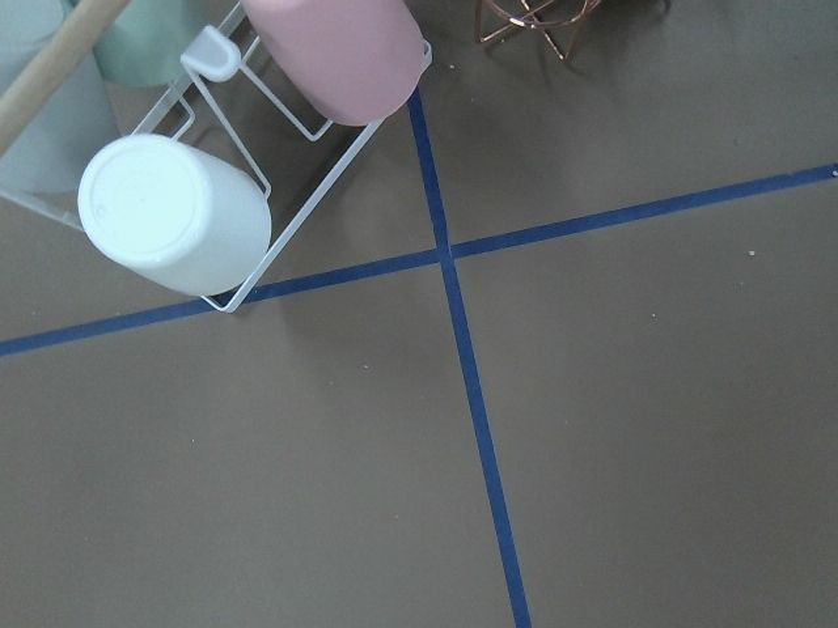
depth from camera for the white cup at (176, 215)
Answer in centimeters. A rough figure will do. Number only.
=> 25
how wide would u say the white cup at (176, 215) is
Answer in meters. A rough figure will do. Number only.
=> 0.06
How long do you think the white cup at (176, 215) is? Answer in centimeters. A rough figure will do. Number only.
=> 9
